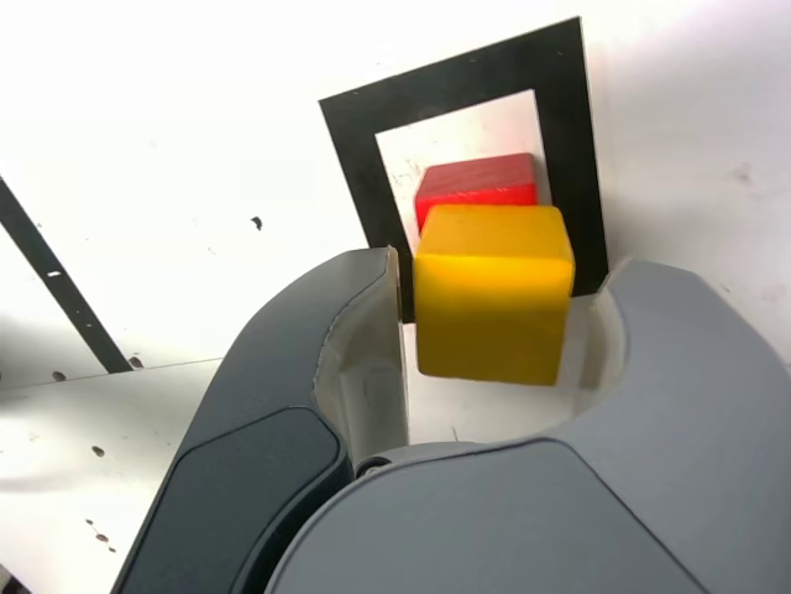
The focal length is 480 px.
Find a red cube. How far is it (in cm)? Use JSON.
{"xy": [476, 191], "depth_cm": 15.6}
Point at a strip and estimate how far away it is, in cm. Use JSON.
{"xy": [50, 266], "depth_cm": 26.0}
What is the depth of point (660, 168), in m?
0.178
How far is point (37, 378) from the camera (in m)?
0.311
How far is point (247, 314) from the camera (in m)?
0.251
